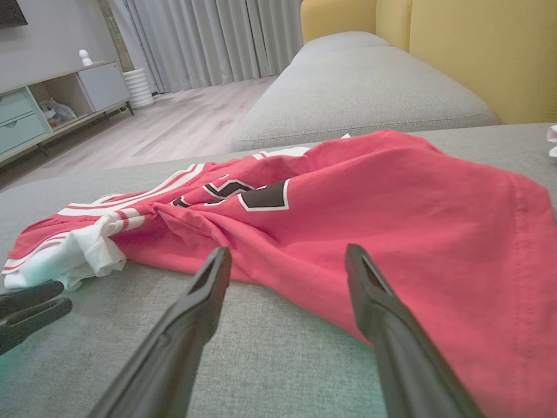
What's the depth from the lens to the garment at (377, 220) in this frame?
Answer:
16 cm
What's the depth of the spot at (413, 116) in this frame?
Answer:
54 cm
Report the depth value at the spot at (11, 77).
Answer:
209 cm
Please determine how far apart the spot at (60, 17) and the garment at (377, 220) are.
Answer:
341 cm
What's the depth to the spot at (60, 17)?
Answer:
248 cm
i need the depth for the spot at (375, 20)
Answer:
227 cm
